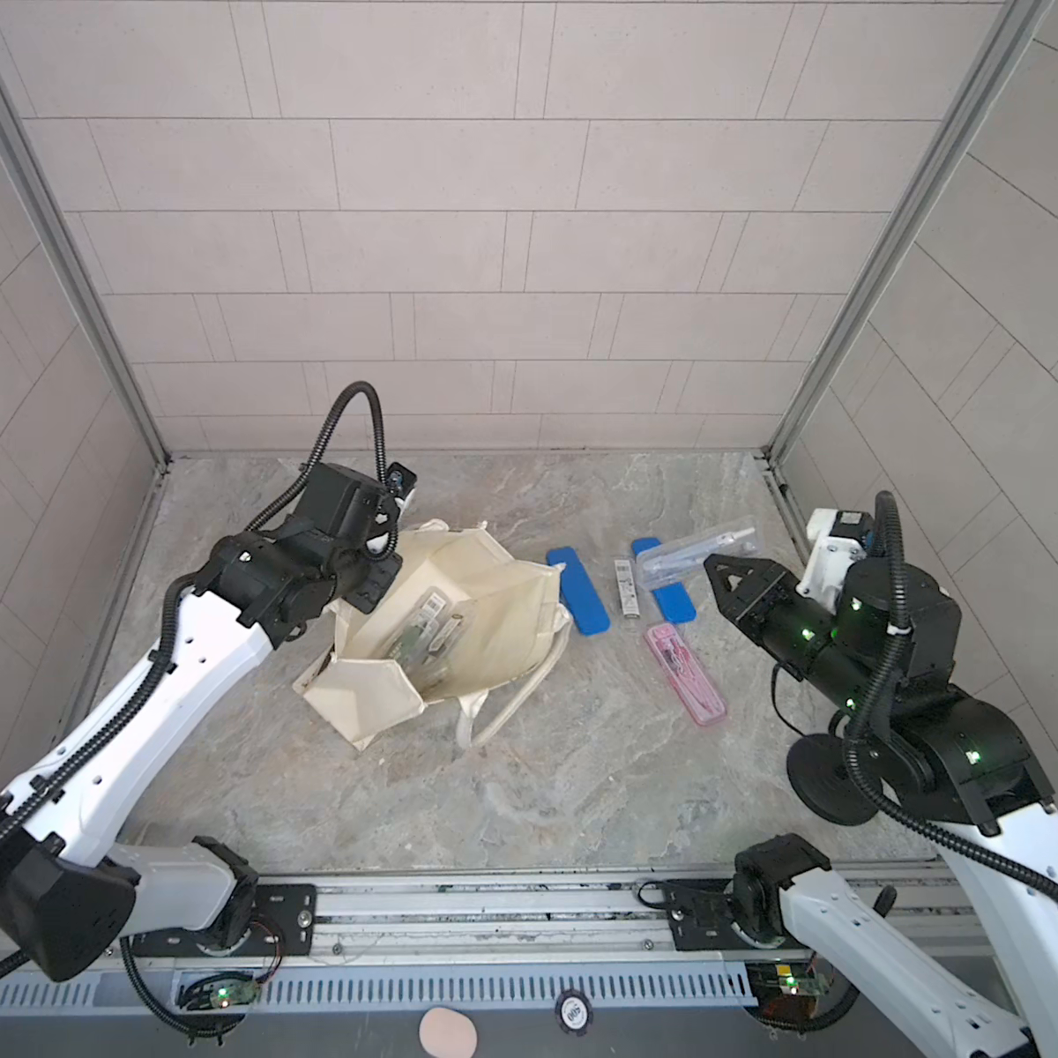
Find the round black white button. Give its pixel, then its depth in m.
(574, 1008), 0.682 m
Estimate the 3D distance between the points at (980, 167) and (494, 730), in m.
0.906
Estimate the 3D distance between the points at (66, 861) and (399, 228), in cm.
83.0
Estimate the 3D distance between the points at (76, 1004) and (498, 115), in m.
1.123
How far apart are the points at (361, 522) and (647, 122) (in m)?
0.658
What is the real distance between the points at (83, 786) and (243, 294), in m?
0.784
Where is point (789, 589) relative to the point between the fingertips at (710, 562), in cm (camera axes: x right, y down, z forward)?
2.1, 1.2, -10.6
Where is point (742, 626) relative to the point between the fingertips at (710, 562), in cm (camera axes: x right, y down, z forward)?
-1.6, 4.3, -10.3
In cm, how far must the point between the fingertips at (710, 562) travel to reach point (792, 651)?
12.7
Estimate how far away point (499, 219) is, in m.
0.923
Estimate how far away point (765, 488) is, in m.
1.176
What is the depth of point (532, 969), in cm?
70.7
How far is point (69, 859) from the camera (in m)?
0.384
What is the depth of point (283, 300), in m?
1.004
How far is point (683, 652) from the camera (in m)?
0.941
